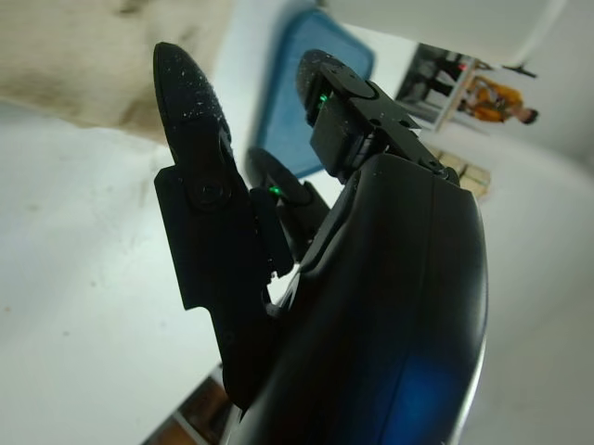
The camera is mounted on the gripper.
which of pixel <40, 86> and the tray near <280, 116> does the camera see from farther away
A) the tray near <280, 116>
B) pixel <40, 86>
A
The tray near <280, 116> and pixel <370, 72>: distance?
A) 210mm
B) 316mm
A
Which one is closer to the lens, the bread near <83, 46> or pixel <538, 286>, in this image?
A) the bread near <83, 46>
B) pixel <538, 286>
A
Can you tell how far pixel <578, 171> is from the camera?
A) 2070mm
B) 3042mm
B
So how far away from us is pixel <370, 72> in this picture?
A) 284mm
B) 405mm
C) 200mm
B
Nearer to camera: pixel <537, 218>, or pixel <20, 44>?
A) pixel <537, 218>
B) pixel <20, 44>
B
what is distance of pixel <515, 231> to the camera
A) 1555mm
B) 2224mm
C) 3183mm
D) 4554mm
C
